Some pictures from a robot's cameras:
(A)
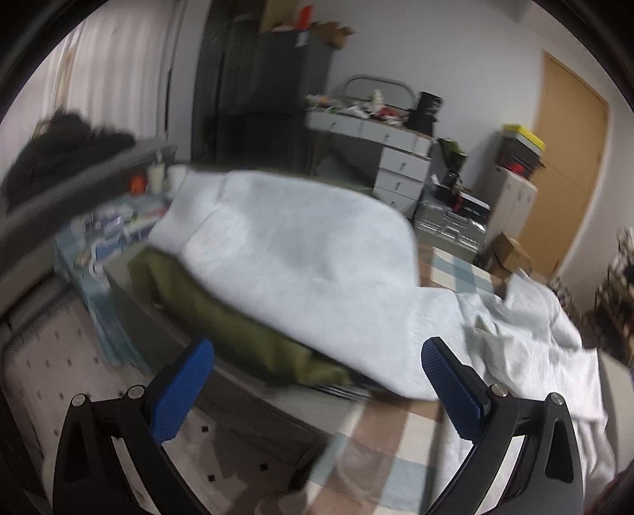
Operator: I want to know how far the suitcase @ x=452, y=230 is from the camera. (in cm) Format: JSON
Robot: {"value_cm": 127}
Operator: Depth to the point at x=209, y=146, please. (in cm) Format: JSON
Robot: {"value_cm": 193}
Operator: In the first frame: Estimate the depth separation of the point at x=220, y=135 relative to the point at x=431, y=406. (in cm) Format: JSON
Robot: {"value_cm": 157}
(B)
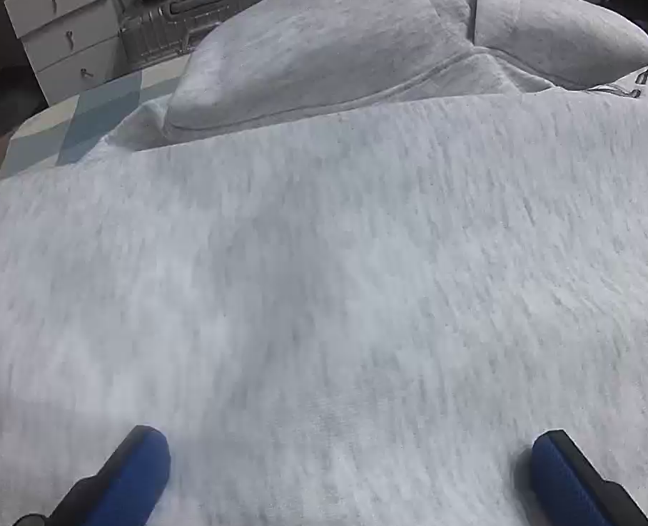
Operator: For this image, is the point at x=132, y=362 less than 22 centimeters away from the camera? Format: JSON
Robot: {"value": true}
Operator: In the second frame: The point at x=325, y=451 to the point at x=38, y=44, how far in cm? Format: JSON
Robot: {"value_cm": 146}
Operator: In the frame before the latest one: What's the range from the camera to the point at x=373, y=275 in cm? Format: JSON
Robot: {"value_cm": 22}
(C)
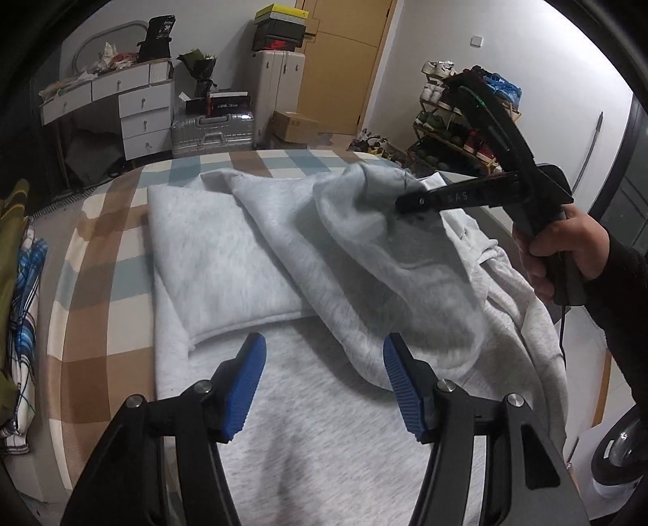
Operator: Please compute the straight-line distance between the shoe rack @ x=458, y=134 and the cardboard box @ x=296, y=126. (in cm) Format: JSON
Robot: {"value_cm": 91}
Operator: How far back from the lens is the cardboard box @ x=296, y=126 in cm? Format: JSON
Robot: {"value_cm": 109}
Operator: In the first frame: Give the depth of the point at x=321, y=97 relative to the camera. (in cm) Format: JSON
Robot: {"value_cm": 156}
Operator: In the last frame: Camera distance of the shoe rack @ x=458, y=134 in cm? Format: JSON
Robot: {"value_cm": 111}
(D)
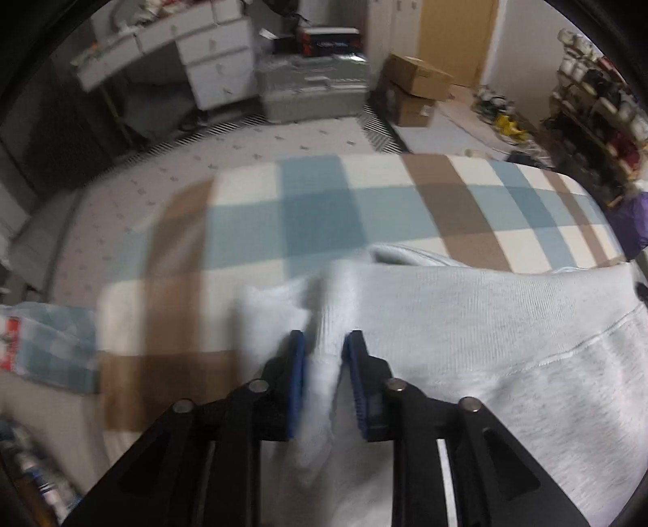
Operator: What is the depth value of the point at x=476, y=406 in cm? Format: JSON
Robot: {"value_cm": 6}
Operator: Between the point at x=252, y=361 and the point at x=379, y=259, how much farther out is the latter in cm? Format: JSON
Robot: {"value_cm": 3}
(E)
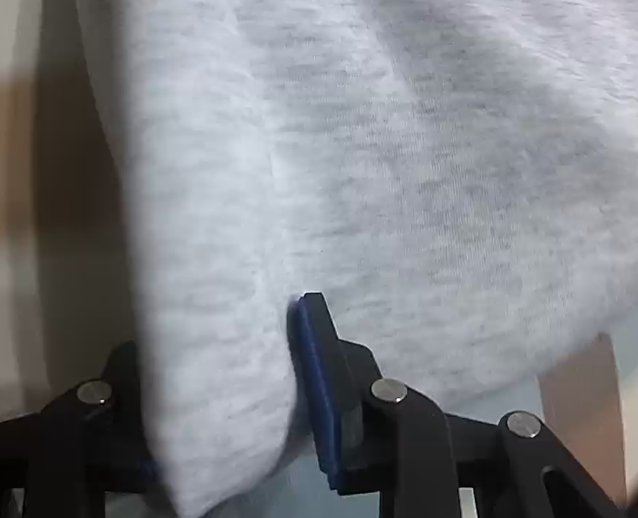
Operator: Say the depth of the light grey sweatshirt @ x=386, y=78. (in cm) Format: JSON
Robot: {"value_cm": 14}
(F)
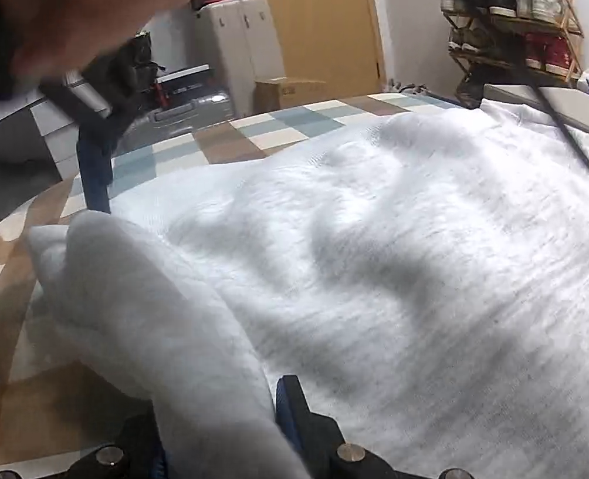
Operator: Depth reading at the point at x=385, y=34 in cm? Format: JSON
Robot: {"value_cm": 202}
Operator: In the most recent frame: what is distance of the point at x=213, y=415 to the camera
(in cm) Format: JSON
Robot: {"value_cm": 8}
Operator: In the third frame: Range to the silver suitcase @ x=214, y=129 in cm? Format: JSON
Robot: {"value_cm": 100}
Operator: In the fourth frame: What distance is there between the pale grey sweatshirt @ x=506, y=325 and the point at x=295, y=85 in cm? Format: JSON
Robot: {"value_cm": 103}
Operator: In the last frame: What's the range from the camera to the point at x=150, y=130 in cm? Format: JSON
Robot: {"value_cm": 123}
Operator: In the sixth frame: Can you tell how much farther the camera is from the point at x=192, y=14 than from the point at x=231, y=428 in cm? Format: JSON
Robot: {"value_cm": 150}
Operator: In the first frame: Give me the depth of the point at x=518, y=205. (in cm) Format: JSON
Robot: {"value_cm": 114}
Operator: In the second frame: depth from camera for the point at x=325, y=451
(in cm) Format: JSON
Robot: {"value_cm": 10}
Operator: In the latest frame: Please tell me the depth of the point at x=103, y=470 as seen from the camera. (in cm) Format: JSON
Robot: {"value_cm": 6}
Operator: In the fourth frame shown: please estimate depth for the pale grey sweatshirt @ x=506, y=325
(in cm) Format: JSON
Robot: {"value_cm": 12}
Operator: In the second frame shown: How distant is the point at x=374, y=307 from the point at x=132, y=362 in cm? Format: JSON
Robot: {"value_cm": 7}
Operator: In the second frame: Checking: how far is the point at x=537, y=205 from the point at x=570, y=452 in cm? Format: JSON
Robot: {"value_cm": 9}
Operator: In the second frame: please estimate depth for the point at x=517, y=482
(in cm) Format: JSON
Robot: {"value_cm": 9}
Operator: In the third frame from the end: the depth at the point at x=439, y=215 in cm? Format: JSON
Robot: {"value_cm": 17}
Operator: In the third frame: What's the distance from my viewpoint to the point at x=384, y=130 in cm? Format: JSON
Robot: {"value_cm": 188}
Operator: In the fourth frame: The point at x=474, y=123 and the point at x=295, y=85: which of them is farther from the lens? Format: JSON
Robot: {"value": "point at x=474, y=123"}
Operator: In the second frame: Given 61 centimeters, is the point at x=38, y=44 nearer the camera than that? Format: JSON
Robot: {"value": false}
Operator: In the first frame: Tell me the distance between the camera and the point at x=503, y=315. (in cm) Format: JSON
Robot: {"value_cm": 39}
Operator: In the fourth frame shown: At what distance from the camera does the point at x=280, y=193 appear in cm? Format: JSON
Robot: {"value_cm": 18}
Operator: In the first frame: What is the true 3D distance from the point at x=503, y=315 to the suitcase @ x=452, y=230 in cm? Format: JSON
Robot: {"value_cm": 102}
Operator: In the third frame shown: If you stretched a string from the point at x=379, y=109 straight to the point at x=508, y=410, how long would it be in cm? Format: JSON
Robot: {"value_cm": 240}
